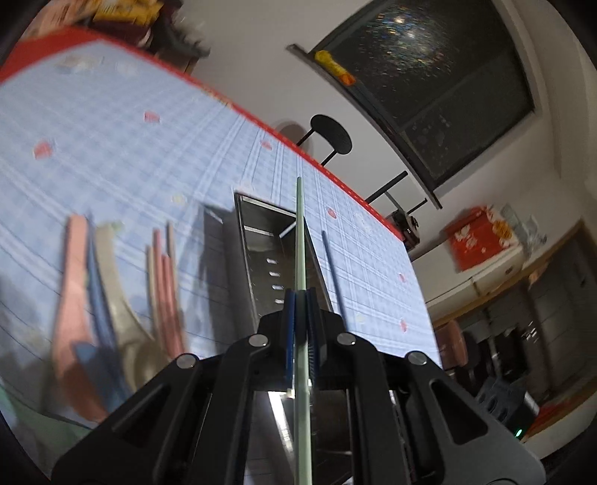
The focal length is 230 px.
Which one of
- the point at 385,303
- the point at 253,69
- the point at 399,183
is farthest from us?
the point at 399,183

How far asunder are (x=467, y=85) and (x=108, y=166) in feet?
5.95

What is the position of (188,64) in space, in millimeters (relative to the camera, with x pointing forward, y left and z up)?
(725, 501, 796)

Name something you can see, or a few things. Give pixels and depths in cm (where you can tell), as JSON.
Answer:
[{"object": "long steel tray", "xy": [253, 261]}, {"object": "pale green chopstick", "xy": [300, 231]}, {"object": "blue chopstick", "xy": [334, 279], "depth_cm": 32.8}]

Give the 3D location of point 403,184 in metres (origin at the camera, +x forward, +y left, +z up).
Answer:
(1.458, -0.730, 0.383)

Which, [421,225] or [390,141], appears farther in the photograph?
[421,225]

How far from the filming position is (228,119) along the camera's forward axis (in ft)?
1.21

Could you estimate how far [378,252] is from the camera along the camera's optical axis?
513 mm

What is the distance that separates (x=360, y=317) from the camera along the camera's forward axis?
323 mm

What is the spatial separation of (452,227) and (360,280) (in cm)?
180.7

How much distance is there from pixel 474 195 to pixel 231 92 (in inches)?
75.82

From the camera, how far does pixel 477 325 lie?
8.075 ft

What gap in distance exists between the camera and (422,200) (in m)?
1.56

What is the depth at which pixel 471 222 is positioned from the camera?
152.2 cm

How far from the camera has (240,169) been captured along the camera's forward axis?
1.028 feet

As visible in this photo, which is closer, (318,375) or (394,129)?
(318,375)

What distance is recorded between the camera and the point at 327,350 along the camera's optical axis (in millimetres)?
76

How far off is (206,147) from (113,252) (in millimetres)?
203
